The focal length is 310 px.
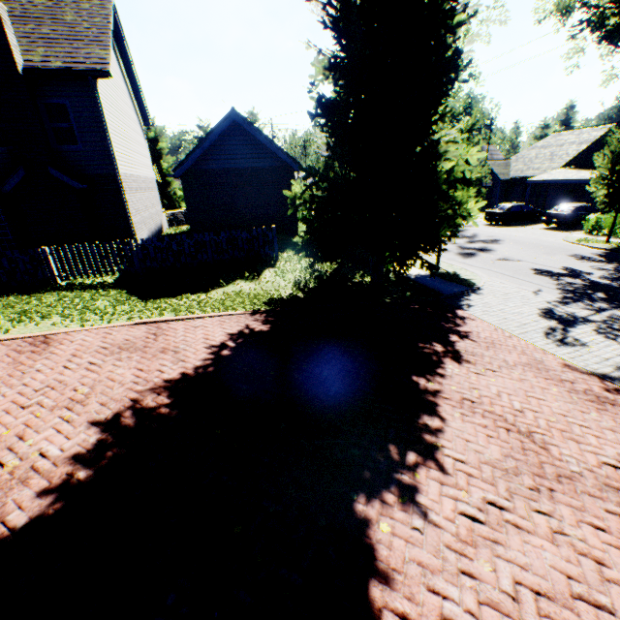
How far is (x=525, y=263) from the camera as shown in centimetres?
1530

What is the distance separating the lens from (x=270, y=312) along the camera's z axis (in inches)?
369

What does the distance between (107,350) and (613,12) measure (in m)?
28.5

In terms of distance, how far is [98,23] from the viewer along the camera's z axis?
42.8ft

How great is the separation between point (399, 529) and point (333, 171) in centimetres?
2722

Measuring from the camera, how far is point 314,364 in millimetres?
6648

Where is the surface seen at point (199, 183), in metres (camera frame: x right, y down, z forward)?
(-4.98, -5.67, 13.91)

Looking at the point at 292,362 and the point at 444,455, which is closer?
the point at 444,455

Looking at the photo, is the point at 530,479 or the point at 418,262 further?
the point at 418,262

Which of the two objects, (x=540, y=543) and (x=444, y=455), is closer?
(x=540, y=543)

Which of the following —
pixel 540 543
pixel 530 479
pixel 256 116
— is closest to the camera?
pixel 540 543

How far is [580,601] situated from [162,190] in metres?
42.6

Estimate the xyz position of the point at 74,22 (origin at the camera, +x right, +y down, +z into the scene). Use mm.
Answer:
(-9744, -11864, 12805)

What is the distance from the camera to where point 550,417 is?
5441mm

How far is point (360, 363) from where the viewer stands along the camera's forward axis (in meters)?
6.80

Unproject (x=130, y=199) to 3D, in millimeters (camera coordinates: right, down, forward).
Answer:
(-8048, -4967, 13883)

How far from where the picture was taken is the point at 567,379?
6680 mm

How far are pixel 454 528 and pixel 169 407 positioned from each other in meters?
4.40

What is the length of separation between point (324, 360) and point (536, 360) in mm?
5113

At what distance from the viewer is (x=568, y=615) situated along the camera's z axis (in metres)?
2.80

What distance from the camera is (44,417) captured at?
4.87 meters

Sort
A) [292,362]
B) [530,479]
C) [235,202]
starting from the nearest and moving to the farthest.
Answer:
[530,479]
[292,362]
[235,202]

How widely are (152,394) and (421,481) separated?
453 centimetres
